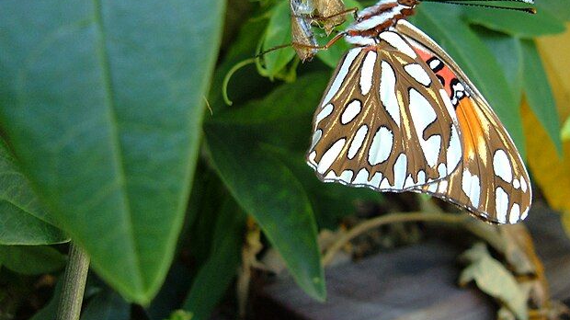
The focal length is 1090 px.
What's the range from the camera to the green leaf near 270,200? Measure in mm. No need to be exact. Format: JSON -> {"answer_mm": 196}
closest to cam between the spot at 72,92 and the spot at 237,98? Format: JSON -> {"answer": "spot at 72,92"}
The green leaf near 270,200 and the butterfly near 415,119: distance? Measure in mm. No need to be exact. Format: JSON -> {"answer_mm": 36}
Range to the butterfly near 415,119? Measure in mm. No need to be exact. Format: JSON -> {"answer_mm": 174}
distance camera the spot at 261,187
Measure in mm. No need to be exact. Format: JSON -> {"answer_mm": 197}
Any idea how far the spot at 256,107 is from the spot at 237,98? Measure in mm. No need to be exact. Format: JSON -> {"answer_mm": 8}
